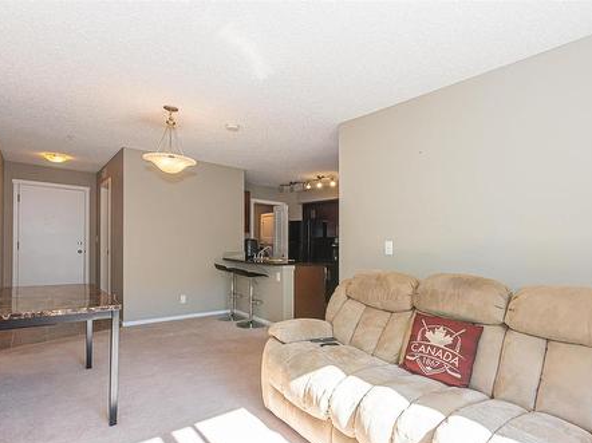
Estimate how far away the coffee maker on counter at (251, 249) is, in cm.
592.2
